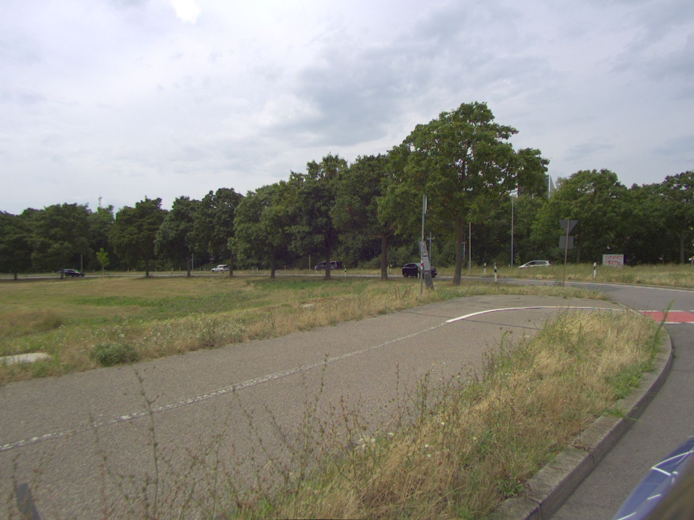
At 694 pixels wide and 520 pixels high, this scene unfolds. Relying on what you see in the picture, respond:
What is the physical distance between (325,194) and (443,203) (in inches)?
705

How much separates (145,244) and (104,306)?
3192 cm

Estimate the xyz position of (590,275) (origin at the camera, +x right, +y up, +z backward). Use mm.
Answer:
(17442, -1053, -32231)

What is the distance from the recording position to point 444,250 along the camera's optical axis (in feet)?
227

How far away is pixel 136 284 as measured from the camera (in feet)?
212

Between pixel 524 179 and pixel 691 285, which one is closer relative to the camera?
pixel 691 285

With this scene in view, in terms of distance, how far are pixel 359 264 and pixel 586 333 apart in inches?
2777

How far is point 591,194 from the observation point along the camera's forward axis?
5463 cm

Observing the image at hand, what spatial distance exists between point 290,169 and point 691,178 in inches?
1872

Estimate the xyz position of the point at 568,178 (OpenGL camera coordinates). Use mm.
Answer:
(28577, 10104, -57491)

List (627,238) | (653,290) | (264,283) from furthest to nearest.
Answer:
(627,238) > (264,283) > (653,290)

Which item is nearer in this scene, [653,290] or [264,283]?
[653,290]

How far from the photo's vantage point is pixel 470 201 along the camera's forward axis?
23161 millimetres

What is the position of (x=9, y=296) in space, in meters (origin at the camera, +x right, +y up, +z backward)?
(-52.07, -5.44, -63.29)

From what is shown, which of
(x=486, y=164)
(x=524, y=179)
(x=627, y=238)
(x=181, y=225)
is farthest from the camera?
(x=627, y=238)

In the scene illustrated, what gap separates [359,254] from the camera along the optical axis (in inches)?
3101

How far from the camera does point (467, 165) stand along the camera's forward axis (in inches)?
972

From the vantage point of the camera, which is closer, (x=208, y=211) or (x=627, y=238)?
(x=208, y=211)

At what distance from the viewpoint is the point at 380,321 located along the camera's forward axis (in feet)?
28.9

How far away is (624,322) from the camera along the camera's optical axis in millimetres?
8754

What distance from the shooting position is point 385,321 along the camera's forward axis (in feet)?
28.8

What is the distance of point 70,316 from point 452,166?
37.3 m

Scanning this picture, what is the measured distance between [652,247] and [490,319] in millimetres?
64159
